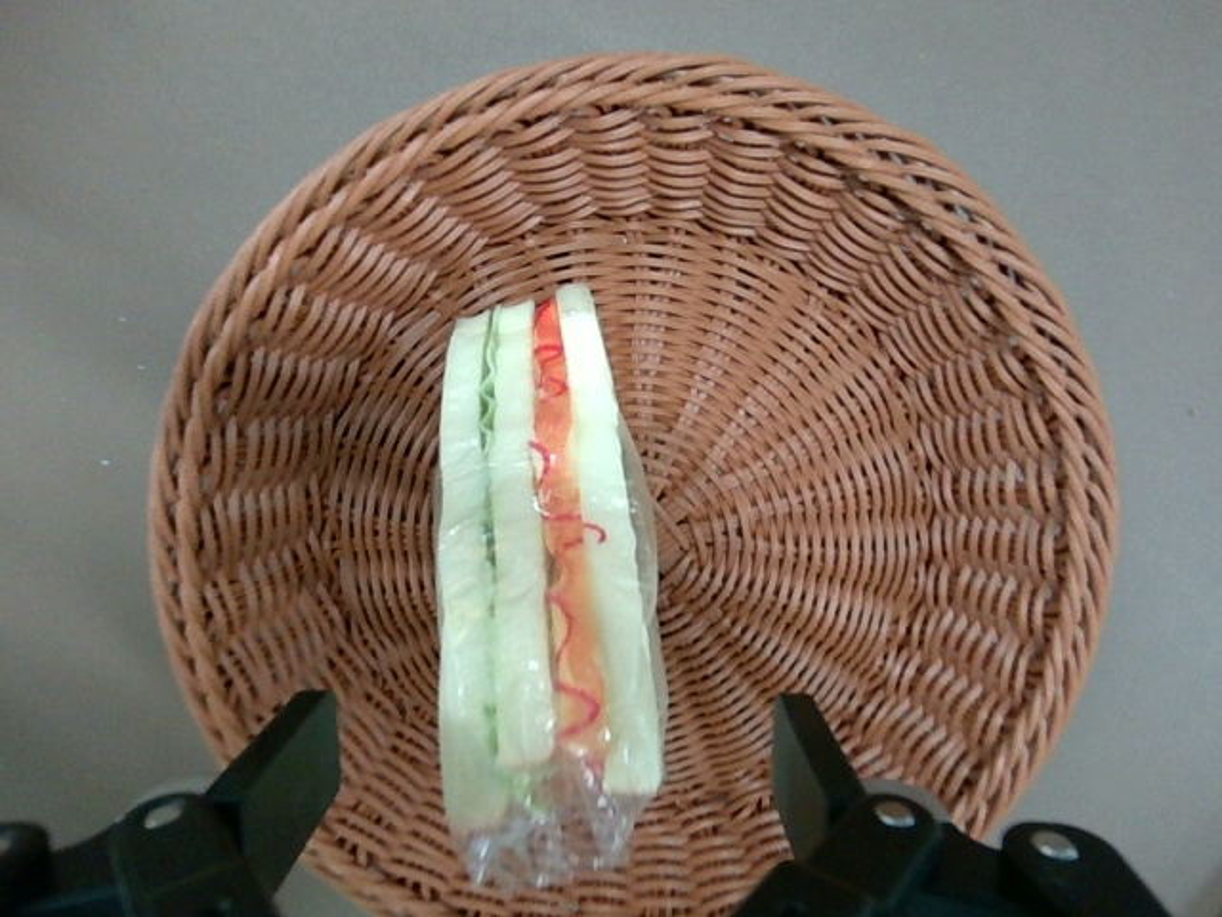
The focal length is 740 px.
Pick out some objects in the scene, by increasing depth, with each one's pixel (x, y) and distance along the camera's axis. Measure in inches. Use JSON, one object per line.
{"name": "wrapped sandwich", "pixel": [552, 696], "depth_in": 6.4}
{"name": "brown wicker basket", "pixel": [871, 430], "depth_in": 10.2}

